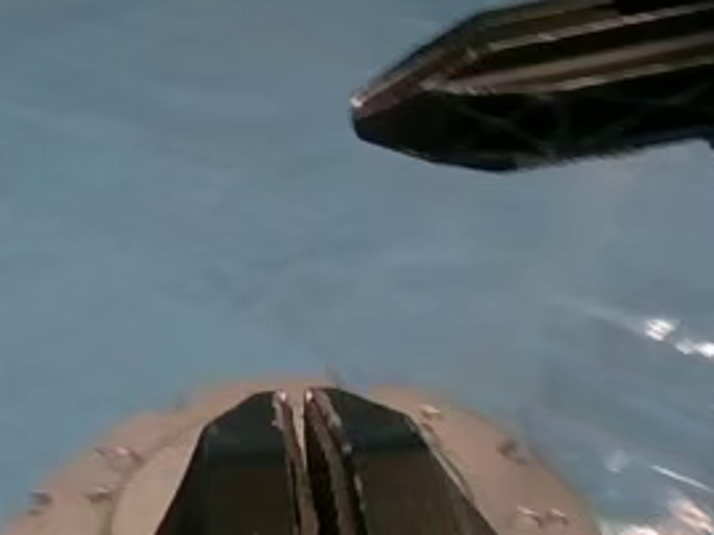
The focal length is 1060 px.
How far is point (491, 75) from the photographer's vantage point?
0.589 feet

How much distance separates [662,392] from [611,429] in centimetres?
2.4

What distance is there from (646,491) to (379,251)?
11.0 centimetres

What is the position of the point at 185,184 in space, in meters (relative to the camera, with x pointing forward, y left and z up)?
(0.348, 0.057, 0.027)

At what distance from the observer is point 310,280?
30.8 cm

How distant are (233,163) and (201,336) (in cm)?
10.2

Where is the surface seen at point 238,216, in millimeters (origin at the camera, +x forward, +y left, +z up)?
(334, 38, 16)

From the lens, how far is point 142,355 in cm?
26.8

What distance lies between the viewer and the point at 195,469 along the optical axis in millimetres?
81

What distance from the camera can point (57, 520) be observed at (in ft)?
0.459

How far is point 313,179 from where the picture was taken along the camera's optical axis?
1.185 feet

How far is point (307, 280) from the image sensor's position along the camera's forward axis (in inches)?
12.13

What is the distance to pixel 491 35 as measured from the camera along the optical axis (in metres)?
0.184

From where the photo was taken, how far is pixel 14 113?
1.253 ft

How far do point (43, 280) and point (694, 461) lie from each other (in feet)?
0.575

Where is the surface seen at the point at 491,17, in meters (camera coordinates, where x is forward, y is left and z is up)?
(0.189, -0.023, 0.043)
